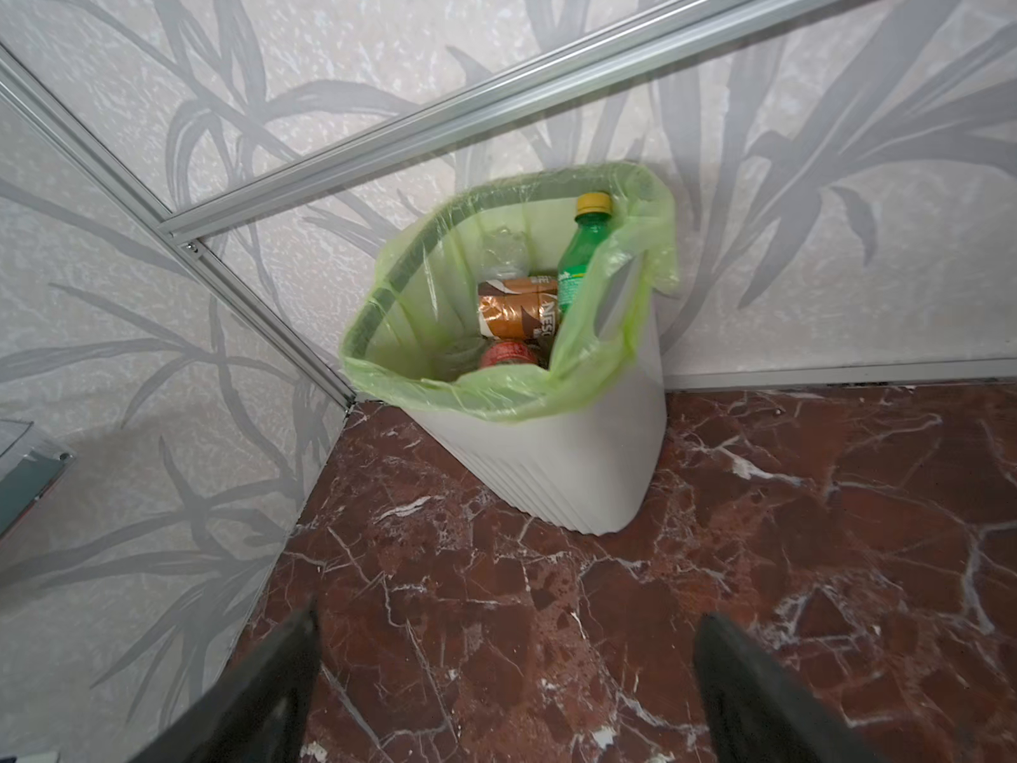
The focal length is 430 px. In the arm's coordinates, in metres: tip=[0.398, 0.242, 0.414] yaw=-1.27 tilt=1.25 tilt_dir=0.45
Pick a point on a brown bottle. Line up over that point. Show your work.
Brown bottle: pixel (517, 310)
Where the gripper would land: (693, 759)
Gap right in the picture ≈ -0.043 m
Gap up in the picture ≈ 0.296 m
Picture right, in the arm's axes = (cos(yaw), sin(yaw)) = (cos(-1.27), sin(-1.27)) = (0.296, -0.955)
Picture up, in the arm's axes = (-sin(yaw), cos(yaw)) = (0.955, 0.296)
Move = gap right · picture right + gap up · picture up = -0.043 · (0.296, -0.955) + 0.296 · (0.955, 0.296) = (0.270, 0.129) m
Target = tip + move = (0.398, 0.242) + (0.270, 0.129) = (0.668, 0.371) m
Length of the move = √(0.270² + 0.129²) = 0.299 m
Lined up before the move (within 0.02 m)? 0.299 ≥ 0.02, so no
